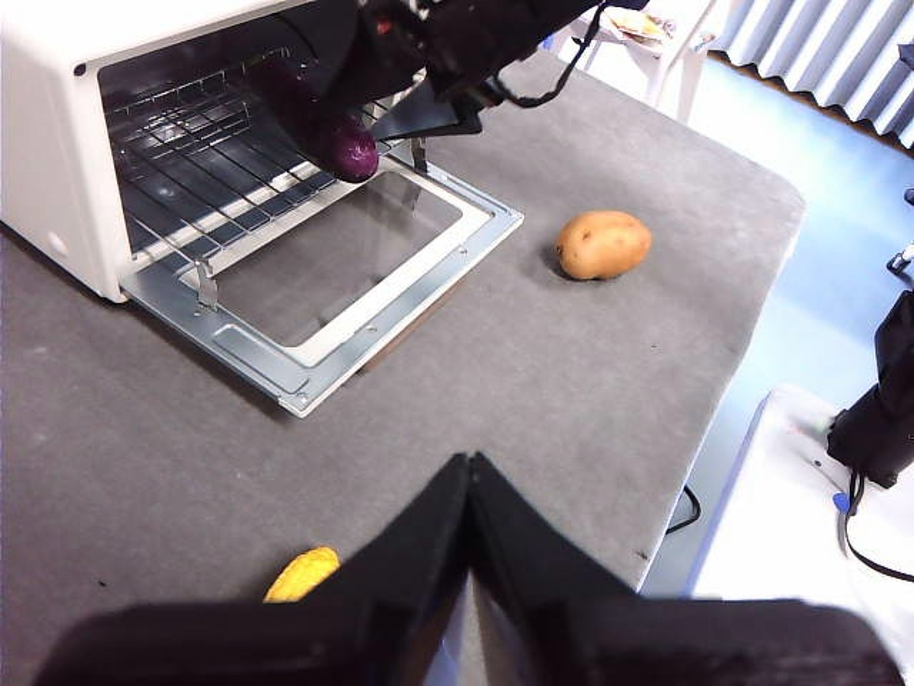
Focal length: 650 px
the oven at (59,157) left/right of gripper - left
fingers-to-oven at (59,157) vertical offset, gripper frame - up by 4.1 cm
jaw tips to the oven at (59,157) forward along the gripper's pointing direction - 27.3 cm
